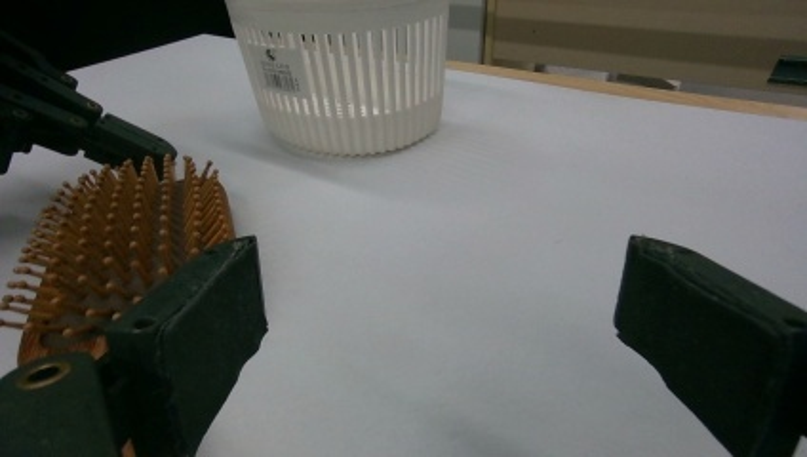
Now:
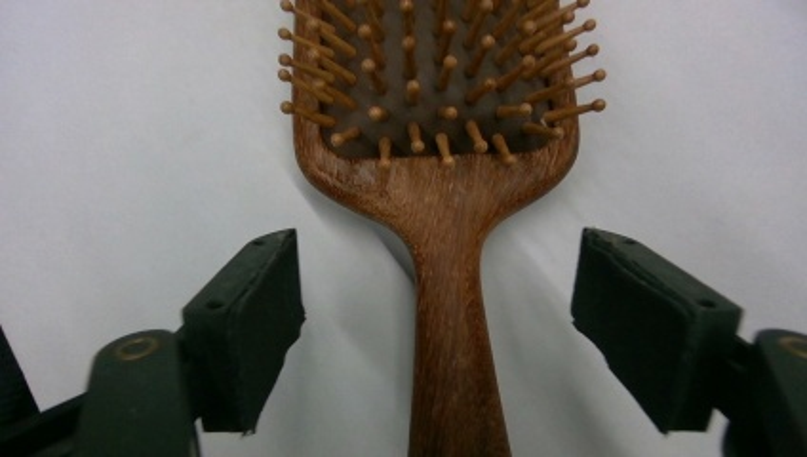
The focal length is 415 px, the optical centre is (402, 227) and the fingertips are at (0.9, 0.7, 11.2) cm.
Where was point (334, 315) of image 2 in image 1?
out of view
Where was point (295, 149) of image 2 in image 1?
[19, 353]
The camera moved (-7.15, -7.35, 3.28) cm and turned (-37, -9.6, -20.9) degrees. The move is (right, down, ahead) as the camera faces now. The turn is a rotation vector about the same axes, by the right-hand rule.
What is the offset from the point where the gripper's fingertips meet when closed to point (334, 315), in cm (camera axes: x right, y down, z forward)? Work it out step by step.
Same point in image 1: out of view, so can't triangulate
Depth by eye ≈ 11.8 cm
Right of the camera = (x - centre x) * depth / focal length = (334 - 402) * 11.8 / 415 = -1.9 cm
Down from the camera = (y - centre y) * depth / focal length = (315 - 227) * 11.8 / 415 = 2.5 cm
From the fingertips = (right, down, depth) - fingertips = (-1.9, 2.5, 11.8) - (0.9, 0.7, 11.2) = (-2.8, 1.8, 0.6) cm
If I closed now, would that point be between the fingertips? no
